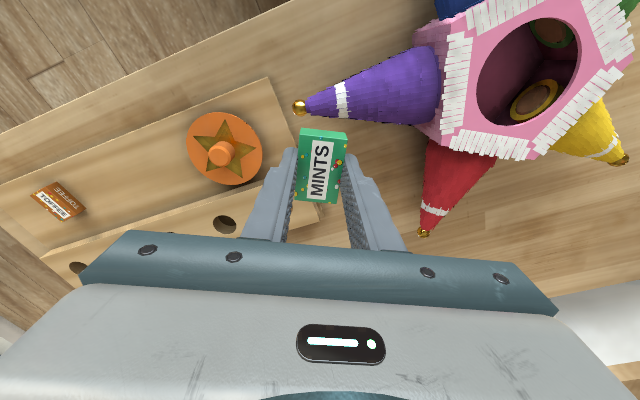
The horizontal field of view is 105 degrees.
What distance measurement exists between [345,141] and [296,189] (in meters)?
0.055

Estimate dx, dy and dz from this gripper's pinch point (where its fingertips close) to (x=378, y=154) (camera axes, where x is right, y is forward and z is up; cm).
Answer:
(9.0, 16.8, 3.9)

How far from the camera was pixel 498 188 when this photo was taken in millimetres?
403

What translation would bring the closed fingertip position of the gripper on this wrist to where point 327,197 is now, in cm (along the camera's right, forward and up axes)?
(0.7, -0.1, -2.8)

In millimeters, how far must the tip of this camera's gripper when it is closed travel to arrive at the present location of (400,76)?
133

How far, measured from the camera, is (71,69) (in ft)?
3.304

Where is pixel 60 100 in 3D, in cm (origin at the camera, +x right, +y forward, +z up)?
(-112.3, 106.6, 43.1)

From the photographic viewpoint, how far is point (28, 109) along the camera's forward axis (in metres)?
1.084

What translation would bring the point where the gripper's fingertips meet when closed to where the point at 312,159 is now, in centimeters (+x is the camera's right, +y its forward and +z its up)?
(-0.5, -1.8, 0.1)

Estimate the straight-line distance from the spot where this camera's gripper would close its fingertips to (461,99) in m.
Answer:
0.160

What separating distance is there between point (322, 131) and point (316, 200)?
5.6 cm

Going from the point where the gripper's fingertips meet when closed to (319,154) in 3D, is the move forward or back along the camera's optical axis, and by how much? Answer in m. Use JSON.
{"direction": "back", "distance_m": 0.020}

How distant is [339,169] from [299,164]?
0.031m

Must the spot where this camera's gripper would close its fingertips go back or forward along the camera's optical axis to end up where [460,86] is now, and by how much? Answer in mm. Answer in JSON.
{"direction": "forward", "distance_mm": 30}

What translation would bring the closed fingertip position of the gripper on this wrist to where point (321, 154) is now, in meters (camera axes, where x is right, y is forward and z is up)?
(0.002, -0.020, 0.005)

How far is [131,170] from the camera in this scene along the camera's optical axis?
0.381 meters

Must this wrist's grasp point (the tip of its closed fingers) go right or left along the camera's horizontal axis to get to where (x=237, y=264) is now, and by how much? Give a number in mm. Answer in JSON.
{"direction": "left", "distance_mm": 23}

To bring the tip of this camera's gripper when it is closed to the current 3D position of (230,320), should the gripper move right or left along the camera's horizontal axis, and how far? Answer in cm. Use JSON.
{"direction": "left", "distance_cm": 1.9}

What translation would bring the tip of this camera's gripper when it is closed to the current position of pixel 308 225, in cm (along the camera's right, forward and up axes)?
(-2.0, 23.4, -7.5)

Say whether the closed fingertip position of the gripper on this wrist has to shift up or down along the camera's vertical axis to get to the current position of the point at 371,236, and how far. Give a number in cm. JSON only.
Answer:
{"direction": "down", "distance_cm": 4.6}
